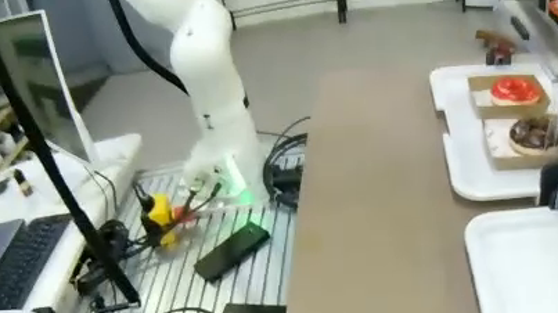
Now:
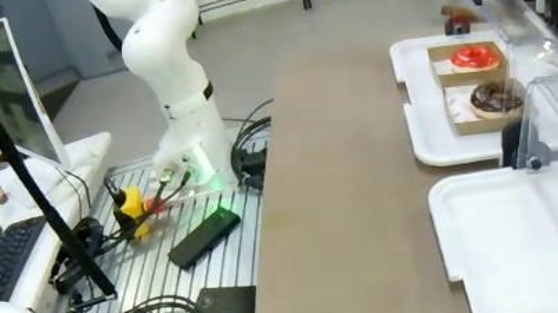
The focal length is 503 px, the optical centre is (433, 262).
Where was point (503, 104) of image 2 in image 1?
[543, 141]
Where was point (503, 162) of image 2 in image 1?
[540, 201]
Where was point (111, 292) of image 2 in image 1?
[134, 300]
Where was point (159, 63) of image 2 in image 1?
[200, 70]
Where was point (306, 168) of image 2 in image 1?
[342, 191]
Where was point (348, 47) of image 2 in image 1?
[387, 70]
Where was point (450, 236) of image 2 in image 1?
[486, 274]
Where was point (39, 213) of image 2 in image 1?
[64, 211]
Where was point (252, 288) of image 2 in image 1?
[280, 308]
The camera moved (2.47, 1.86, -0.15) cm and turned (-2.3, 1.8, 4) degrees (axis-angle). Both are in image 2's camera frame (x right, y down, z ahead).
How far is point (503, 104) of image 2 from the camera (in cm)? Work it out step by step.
Match in image 1: (543, 141)
Lens distortion: too large to triangulate
Depth ~ 81.1 cm
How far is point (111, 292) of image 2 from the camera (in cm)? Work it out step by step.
Match in image 1: (134, 300)
Lens distortion: too large to triangulate
Depth ~ 70.3 cm
